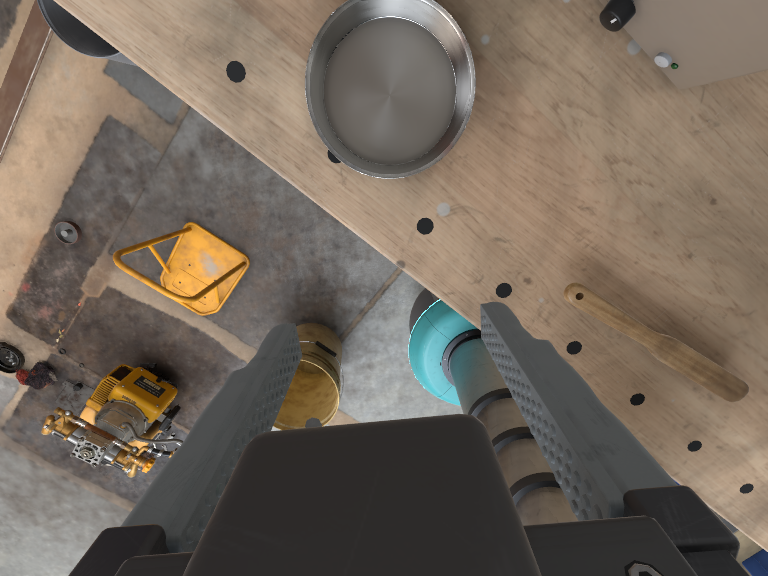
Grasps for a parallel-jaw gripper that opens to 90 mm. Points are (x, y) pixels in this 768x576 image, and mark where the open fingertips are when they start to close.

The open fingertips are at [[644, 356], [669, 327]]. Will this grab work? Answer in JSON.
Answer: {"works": true}

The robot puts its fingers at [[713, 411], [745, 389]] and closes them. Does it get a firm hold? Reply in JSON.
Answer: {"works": false, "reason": "misses"}

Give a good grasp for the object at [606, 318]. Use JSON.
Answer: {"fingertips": [[630, 351], [660, 318]]}

